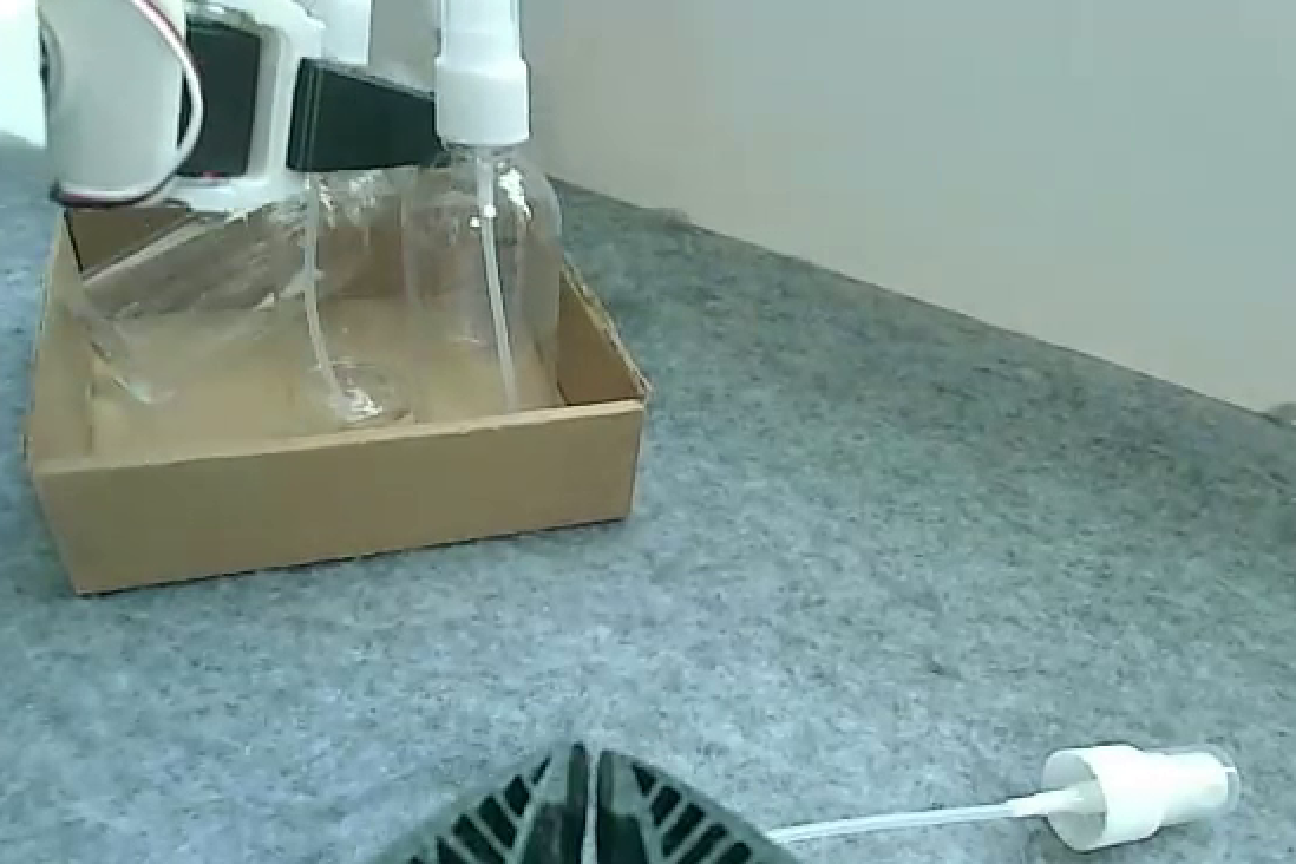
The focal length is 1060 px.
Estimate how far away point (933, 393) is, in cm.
39.6
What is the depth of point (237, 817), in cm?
23.0
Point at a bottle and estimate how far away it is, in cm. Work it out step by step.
Pixel: (480, 213)
Endpoints: (402, 210), (558, 210)
Size in pixels = 558 - 402 = 156 px
True size: about 4.1 cm
Depth = focal length * true size / size in pixels = 1060 * 4.1 / 156 = 27.9 cm
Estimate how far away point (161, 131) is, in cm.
21.4
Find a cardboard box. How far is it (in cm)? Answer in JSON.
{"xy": [206, 506], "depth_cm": 26.3}
